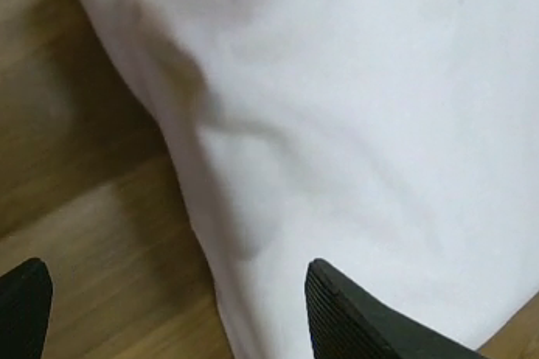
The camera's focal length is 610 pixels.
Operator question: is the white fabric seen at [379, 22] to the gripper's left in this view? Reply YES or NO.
NO
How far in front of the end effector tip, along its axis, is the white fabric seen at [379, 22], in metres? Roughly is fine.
Around 0.06m to go.
